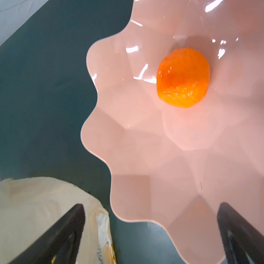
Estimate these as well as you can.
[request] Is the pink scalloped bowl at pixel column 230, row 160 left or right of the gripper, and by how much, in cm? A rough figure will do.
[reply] My estimate is 9 centimeters right.
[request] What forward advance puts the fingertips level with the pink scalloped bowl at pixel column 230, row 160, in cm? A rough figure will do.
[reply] 6 centimeters along the approach axis.
